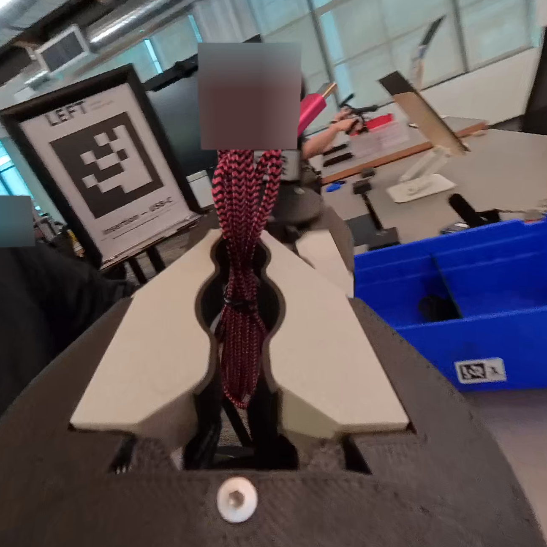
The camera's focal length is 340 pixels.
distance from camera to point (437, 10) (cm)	423.2
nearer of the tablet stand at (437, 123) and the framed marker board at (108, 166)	framed marker board
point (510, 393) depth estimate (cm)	37.9
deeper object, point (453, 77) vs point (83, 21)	point (453, 77)
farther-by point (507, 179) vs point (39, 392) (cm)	90.0
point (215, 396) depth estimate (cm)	7.5
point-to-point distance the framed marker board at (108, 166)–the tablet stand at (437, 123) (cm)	85.6
